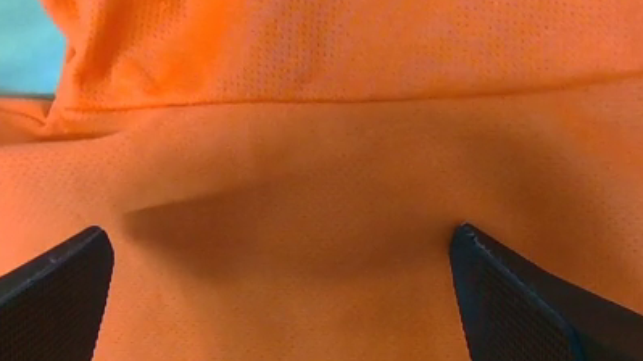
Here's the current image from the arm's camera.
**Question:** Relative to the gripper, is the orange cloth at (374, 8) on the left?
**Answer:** no

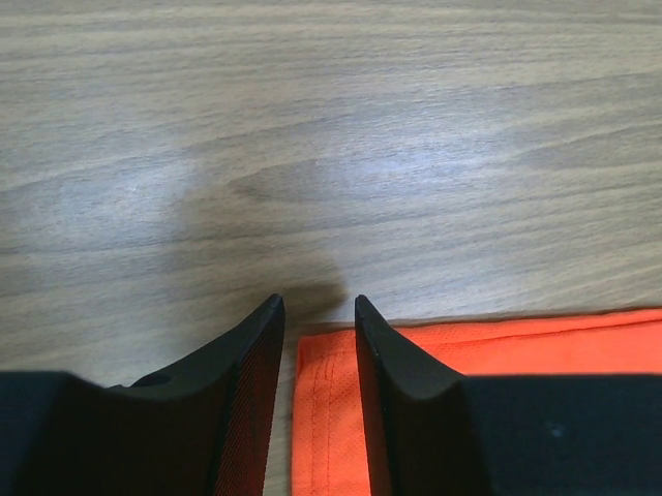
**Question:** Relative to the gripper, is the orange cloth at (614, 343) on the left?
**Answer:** no

